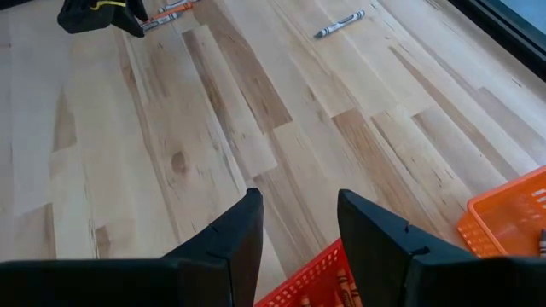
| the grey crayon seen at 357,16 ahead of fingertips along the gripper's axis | 381 mm. |
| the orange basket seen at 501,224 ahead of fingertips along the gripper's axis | 144 mm. |
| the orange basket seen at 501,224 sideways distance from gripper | Right: 221 mm. |
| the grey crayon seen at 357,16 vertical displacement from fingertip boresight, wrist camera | Up: 105 mm. |
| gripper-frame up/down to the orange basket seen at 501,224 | Down: 114 mm. |
